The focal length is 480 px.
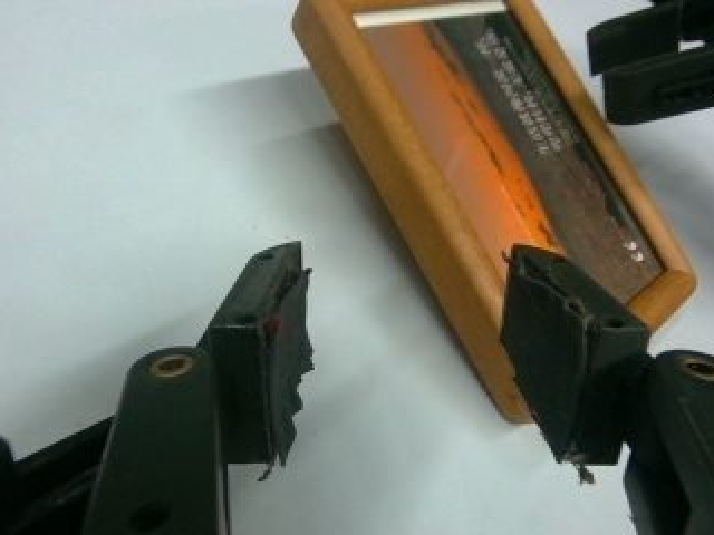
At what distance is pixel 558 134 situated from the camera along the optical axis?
203 mm

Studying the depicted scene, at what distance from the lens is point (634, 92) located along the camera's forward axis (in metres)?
0.192

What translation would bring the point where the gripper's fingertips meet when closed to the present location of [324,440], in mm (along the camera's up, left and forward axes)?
(-45, 21, 31)

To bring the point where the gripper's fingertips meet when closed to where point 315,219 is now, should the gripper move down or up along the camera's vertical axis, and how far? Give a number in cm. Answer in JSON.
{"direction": "up", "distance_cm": 2.5}

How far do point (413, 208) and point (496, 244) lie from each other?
0.032m

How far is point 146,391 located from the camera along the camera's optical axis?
6.5 cm

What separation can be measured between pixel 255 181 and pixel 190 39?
0.089 m

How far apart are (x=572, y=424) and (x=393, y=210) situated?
10.2 centimetres

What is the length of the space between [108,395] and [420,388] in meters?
0.095

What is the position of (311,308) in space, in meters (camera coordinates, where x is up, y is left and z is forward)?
(-0.014, 0.016, 0.166)

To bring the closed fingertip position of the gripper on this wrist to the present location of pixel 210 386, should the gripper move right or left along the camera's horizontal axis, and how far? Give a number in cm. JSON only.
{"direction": "left", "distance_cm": 3.1}

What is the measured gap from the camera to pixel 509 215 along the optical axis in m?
0.174

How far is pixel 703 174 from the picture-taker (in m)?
0.310

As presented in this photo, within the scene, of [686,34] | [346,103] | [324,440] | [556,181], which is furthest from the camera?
[686,34]

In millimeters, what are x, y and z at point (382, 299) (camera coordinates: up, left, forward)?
(-12, -9, 177)

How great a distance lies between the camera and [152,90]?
199 mm

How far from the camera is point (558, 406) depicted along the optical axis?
0.267 ft

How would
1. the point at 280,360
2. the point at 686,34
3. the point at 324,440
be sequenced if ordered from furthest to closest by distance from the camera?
the point at 686,34 → the point at 324,440 → the point at 280,360

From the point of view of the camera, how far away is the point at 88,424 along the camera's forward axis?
0.415 feet

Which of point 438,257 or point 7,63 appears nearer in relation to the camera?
point 438,257

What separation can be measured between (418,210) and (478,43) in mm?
91

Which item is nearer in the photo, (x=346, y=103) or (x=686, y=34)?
(x=346, y=103)

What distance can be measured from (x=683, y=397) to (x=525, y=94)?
0.169 meters

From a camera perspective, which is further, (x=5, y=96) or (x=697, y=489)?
(x=5, y=96)

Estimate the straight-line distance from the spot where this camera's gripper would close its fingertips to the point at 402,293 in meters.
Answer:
0.070

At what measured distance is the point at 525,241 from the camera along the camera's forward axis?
173 mm

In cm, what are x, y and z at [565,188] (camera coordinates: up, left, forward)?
(3.2, -8.4, 19.4)
